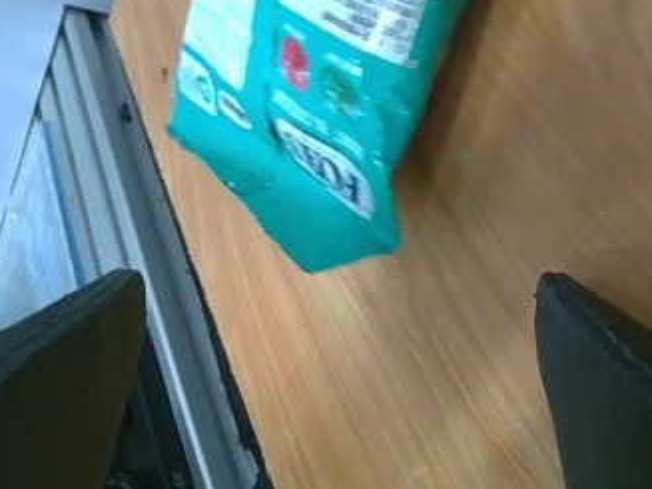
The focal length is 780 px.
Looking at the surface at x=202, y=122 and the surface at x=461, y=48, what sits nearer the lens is the surface at x=461, y=48.
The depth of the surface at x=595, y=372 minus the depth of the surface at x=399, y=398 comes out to -7.6 centimeters.
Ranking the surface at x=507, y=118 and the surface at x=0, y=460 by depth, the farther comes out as the surface at x=507, y=118.
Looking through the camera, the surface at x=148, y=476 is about 28.4 centimeters away.
